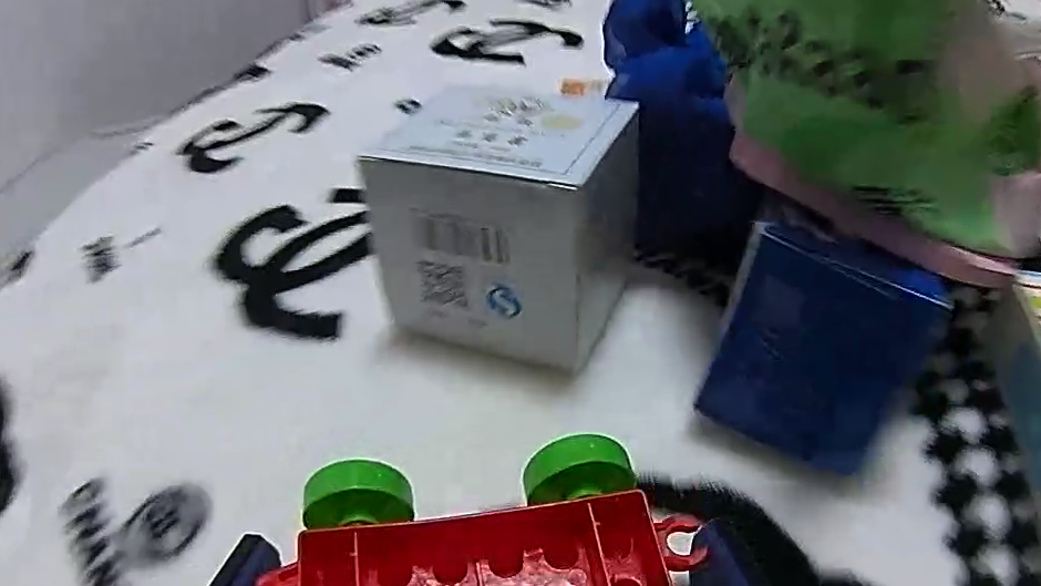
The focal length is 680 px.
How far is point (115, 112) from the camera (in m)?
1.463
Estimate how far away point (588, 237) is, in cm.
16.7
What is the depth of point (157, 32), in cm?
153.5
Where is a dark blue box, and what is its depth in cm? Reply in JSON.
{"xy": [821, 366], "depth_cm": 14.1}
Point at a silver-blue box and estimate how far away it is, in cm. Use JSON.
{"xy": [503, 237], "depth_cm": 17.0}
